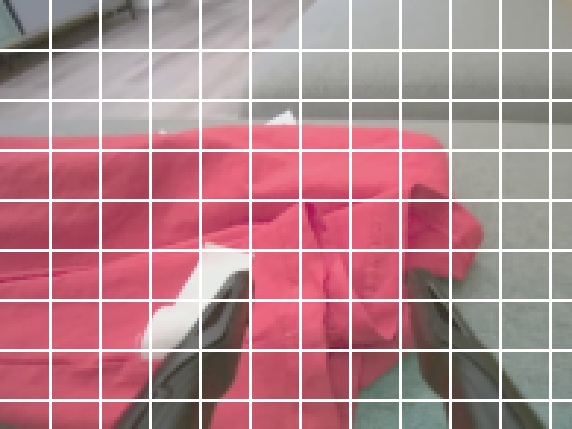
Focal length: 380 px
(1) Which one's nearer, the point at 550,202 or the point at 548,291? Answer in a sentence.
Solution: Of the point at 550,202 and the point at 548,291, the one in front from the camera's view is the point at 548,291.
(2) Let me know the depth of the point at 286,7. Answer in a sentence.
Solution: The distance between the lens and the point at 286,7 is 104.8in.
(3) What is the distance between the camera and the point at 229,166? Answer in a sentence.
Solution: The distance from the camera to the point at 229,166 comes out to 8.3in.
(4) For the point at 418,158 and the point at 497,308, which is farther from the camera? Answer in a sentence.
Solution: Of the point at 418,158 and the point at 497,308, the one sitting further away is the point at 418,158.
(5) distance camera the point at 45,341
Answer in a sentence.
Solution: The depth of the point at 45,341 is 6.2in.
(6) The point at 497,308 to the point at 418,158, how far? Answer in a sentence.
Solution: The direct distance between the point at 497,308 and the point at 418,158 works out to 3.3in.
